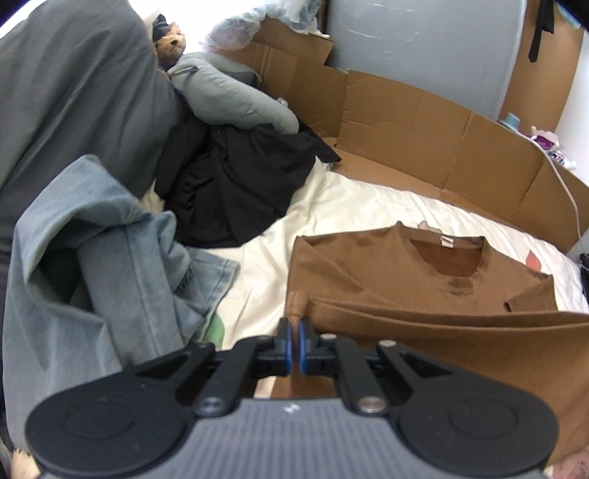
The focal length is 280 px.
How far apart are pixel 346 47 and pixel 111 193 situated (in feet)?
1.848

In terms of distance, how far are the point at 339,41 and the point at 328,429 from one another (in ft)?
2.203

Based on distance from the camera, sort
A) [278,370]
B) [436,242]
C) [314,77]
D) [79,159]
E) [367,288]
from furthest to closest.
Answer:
1. [314,77]
2. [436,242]
3. [367,288]
4. [79,159]
5. [278,370]

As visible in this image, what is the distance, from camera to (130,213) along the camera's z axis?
0.232 meters

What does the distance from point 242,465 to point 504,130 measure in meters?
0.671

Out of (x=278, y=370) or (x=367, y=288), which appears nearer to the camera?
(x=278, y=370)

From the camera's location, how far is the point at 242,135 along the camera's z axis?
411 millimetres

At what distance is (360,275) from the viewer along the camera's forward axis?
0.369 meters

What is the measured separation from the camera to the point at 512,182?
1.518 ft

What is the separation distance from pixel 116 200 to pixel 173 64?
1.252 ft

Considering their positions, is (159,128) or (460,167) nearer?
(159,128)

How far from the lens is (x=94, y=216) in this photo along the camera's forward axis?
19.4 centimetres

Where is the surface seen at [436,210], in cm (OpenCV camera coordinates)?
(29.1, -9.6, 48.4)

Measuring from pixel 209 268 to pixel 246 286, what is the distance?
0.183ft

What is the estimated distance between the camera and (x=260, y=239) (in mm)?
385

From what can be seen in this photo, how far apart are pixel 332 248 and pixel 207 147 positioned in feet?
0.886

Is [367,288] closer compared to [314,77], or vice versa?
[367,288]

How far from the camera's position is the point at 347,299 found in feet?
1.128

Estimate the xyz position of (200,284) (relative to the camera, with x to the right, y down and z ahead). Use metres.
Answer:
(-0.115, 0.032, 0.332)

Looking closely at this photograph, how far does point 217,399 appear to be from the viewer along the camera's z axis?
0.060m

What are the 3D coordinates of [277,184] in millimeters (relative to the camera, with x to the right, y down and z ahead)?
(-20, -110, 390)

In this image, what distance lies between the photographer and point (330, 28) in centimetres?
44.2

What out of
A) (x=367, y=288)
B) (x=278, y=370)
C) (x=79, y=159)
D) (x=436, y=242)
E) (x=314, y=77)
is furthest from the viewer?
(x=314, y=77)
